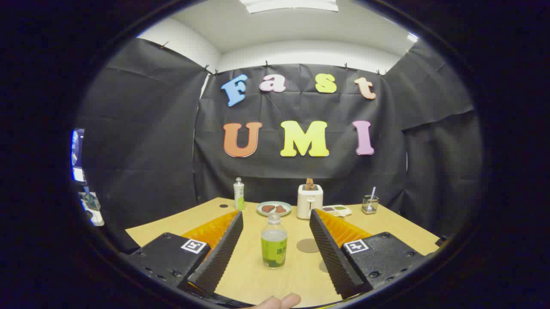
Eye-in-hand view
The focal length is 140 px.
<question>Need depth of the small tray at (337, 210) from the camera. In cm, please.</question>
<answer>About 65.1 cm</answer>
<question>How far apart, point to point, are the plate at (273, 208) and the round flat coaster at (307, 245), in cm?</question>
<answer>About 41.8 cm</answer>
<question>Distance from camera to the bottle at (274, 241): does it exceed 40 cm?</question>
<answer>No</answer>
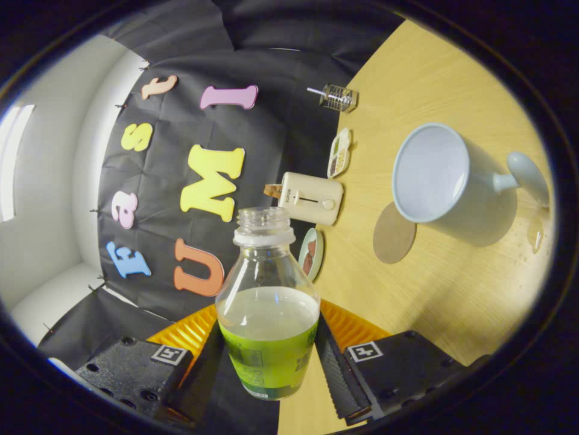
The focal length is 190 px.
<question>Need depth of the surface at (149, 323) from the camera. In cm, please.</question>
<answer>About 69.3 cm</answer>
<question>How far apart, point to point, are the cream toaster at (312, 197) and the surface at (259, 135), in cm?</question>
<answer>About 46.1 cm</answer>
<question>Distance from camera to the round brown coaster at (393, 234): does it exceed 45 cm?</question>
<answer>No</answer>
